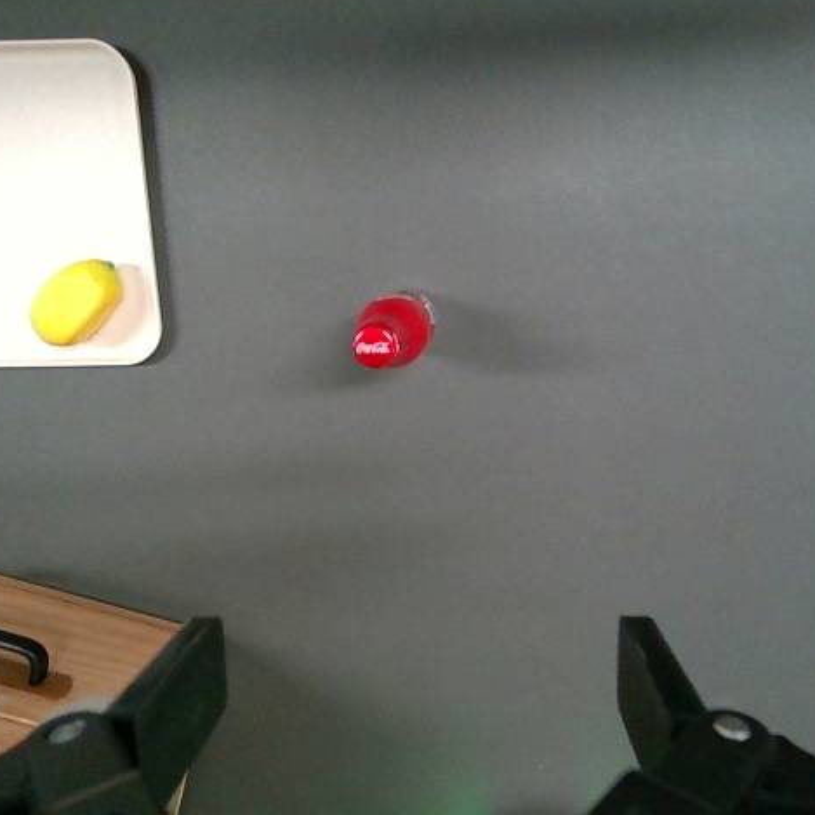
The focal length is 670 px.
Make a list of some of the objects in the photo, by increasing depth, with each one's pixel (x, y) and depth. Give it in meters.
- red coca-cola bottle: [393, 331]; 0.409 m
- yellow mango: [80, 298]; 0.545 m

